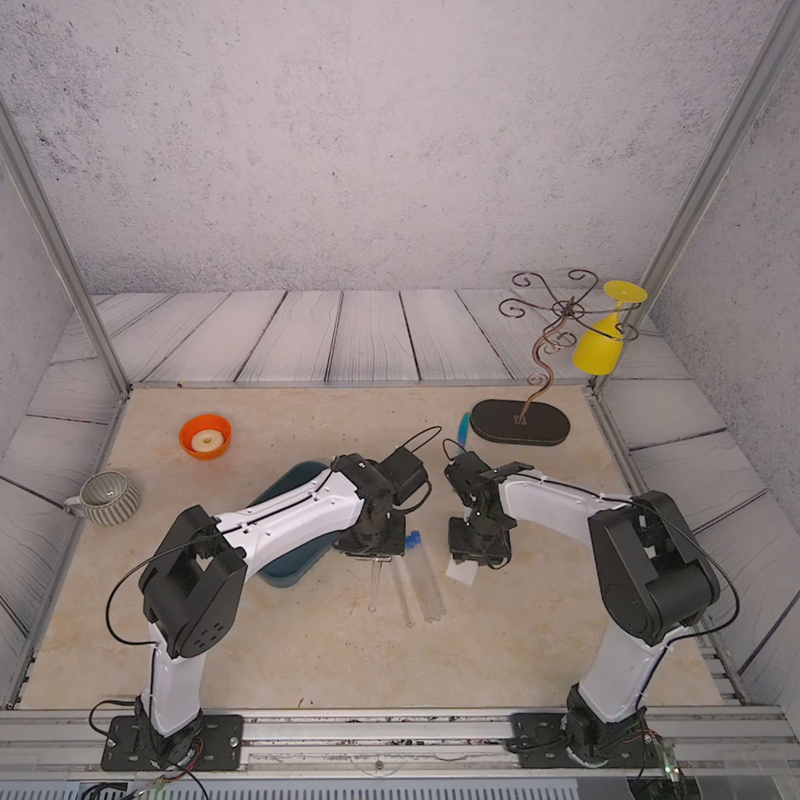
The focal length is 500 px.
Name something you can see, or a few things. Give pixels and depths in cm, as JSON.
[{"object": "cream ring donut", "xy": [209, 439], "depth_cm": 108.3}, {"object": "yellow plastic goblet", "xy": [589, 350], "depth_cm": 96.0}, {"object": "aluminium front rail", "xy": [377, 747], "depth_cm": 75.3}, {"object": "black metal scroll stand", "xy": [507, 422], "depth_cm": 113.9}, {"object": "orange plastic bowl", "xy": [205, 437], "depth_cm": 108.6}, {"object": "grey striped ceramic mug", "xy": [107, 498], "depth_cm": 102.1}]
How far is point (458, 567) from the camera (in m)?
0.92
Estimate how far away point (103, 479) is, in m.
0.99
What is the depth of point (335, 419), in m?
1.17
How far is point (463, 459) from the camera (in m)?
0.82
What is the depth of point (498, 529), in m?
0.78
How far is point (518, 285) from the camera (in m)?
0.96
